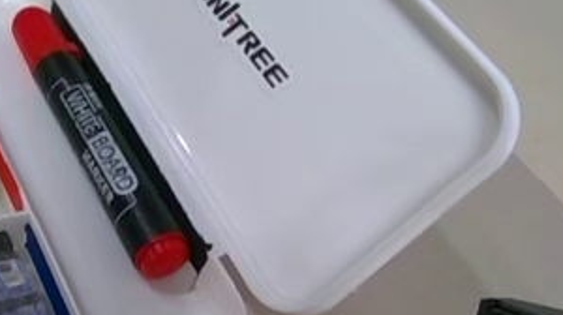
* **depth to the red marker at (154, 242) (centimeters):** 21.7
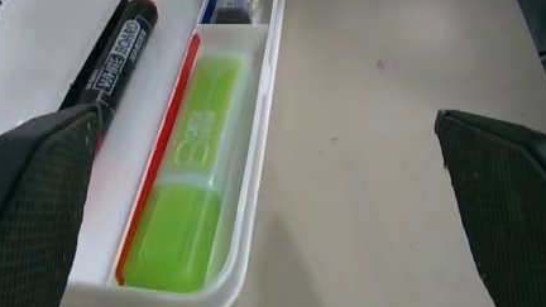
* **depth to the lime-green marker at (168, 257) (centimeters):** 15.9
